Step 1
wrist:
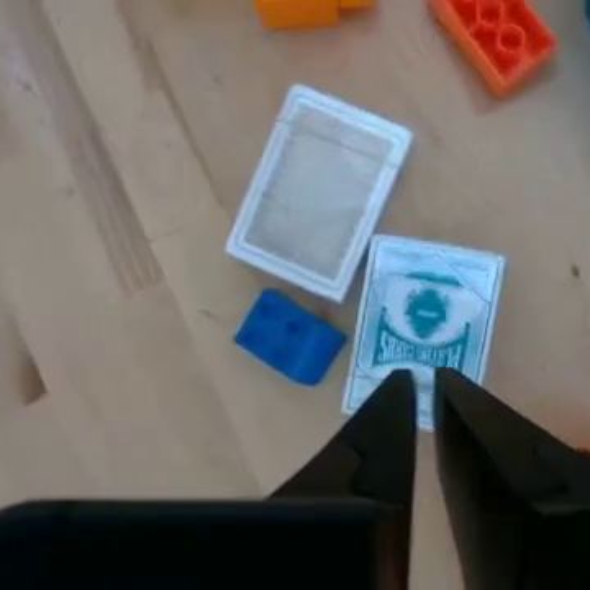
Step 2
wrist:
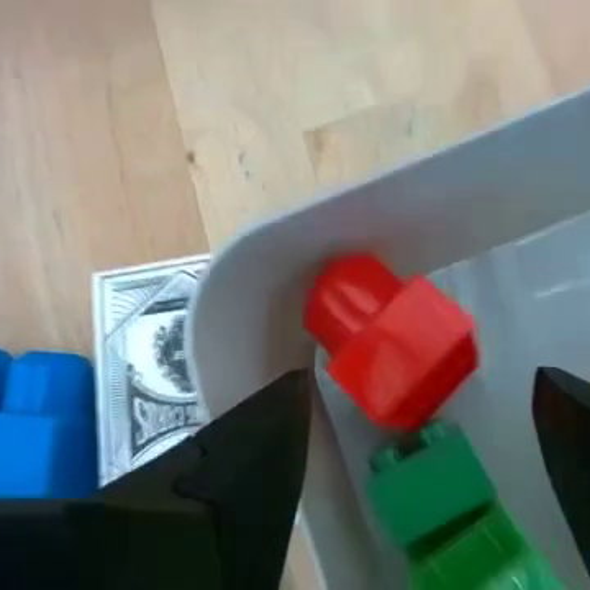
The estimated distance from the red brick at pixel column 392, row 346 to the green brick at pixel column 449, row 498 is 4.7 cm.
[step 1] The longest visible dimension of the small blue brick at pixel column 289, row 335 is 4.9 cm.
